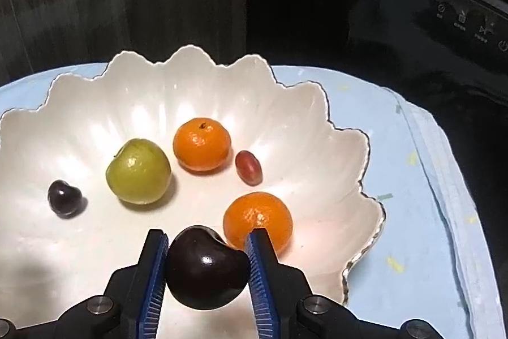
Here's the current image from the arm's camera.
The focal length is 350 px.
Query: If a list named the small orange fruit at [202, 141] as the compact one and the big dark cherry at [206, 274] as the bulky one, would the list contain an error?
(1) no
(2) yes
Result: (2) yes
Query: Swinging the camera right or left: which one points it more away from the light blue cloth at [429, 269]?
(1) right
(2) left
Result: (2) left
Query: If a report wrongly lists one of the big dark cherry at [206, 274] or the small orange fruit at [202, 141] as the larger, which one does it list?
(1) the small orange fruit
(2) the big dark cherry
Result: (2) the big dark cherry
Query: If a sensor reports each object's distance from the lens in meters, which reading would be higher, the small orange fruit at [202, 141] or the big dark cherry at [206, 274]?
(1) the small orange fruit
(2) the big dark cherry
Result: (1) the small orange fruit
